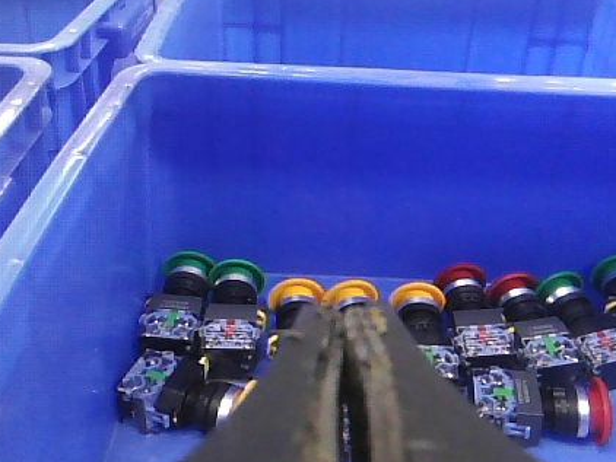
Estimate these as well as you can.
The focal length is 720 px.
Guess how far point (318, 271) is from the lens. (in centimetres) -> Approximately 52.2 centimetres.
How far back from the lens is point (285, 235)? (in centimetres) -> Approximately 50.6 centimetres.
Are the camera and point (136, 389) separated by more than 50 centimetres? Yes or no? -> No.
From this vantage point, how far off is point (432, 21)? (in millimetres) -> Approximately 716 millimetres.
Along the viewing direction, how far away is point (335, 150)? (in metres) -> Approximately 0.469 metres.
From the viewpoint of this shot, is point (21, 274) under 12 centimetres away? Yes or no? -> No.
